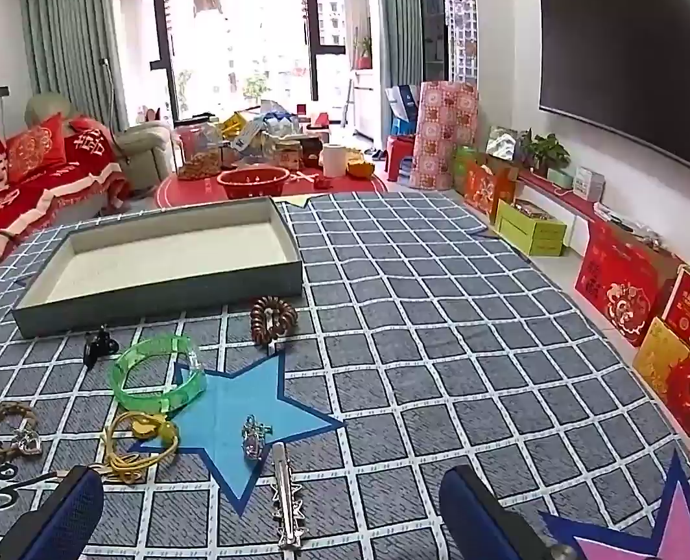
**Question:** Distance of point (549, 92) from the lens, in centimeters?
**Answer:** roughly 199.7 cm

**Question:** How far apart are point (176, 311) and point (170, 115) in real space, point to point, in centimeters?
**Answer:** roughly 482.6 cm

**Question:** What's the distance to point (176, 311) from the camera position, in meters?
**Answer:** roughly 0.348 m

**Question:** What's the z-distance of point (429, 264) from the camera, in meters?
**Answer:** roughly 0.454 m

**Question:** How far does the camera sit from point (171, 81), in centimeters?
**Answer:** roughly 408.4 cm

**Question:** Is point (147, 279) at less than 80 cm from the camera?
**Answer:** yes

